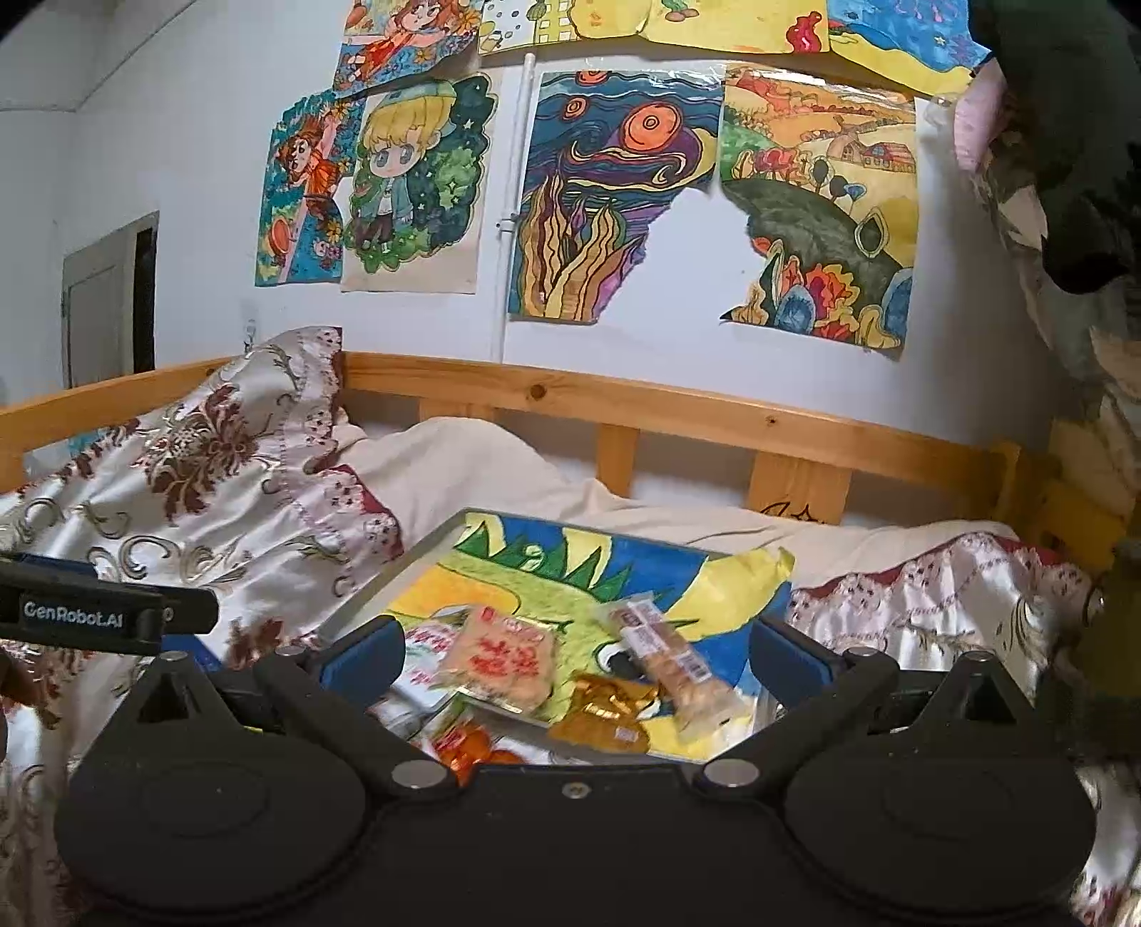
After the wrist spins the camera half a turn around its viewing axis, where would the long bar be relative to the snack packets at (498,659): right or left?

left

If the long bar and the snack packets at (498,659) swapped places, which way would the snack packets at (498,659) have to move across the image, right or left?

right

